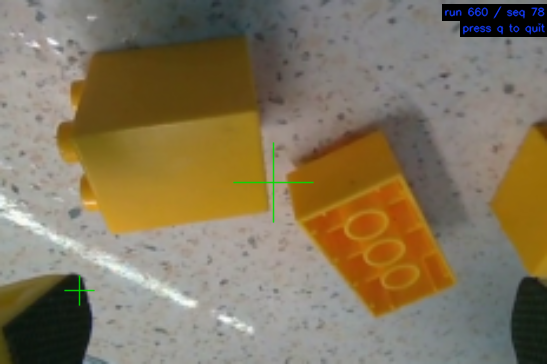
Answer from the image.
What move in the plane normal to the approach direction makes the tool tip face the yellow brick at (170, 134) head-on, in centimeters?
2.7 cm to the left, 2.0 cm up
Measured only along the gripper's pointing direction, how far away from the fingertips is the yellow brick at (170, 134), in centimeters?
roughly 2.5 cm
